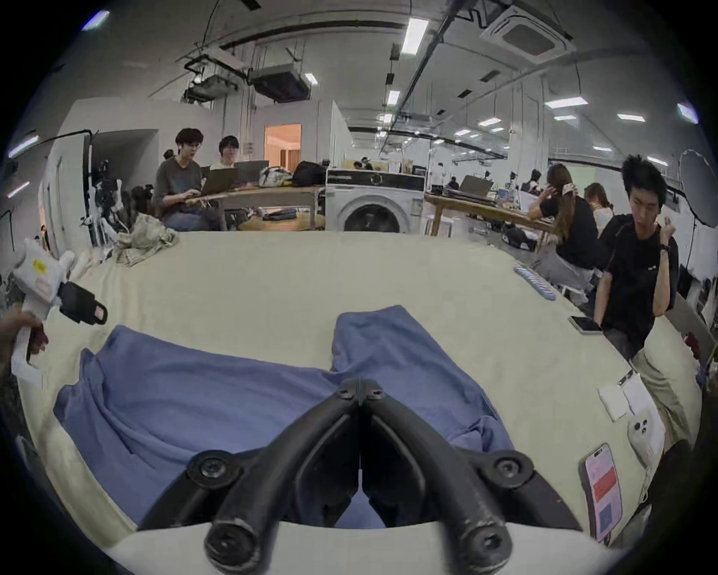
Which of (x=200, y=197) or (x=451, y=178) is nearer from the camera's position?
(x=200, y=197)

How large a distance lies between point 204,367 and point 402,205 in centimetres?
118.4

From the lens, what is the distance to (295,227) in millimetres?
1437

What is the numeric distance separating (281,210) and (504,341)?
1.966 metres

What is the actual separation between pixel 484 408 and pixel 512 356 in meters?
0.136

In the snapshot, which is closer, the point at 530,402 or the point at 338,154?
the point at 530,402

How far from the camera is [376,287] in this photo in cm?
46.4

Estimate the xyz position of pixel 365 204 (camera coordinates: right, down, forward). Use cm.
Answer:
(4.0, -47.8, 116.2)

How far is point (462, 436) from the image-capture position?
0.177 metres

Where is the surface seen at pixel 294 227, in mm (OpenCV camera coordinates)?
(-464, -440, 1458)

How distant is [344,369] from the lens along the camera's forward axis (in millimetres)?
258

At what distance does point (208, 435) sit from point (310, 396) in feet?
0.422

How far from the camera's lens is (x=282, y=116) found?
4275 millimetres

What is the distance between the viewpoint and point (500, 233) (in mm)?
3758

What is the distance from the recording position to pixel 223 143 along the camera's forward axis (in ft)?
4.473

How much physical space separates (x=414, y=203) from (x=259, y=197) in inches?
37.64

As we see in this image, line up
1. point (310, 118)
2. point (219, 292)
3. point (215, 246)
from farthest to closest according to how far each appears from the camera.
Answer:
1. point (310, 118)
2. point (215, 246)
3. point (219, 292)

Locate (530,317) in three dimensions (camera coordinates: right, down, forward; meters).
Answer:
(0.400, 0.069, 0.389)

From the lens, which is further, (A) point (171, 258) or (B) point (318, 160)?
(B) point (318, 160)

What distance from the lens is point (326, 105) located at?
13.971 feet

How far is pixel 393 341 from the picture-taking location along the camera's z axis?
309mm

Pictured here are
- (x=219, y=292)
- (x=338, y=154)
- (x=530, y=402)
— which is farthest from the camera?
(x=338, y=154)

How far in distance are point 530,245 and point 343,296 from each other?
4068 millimetres
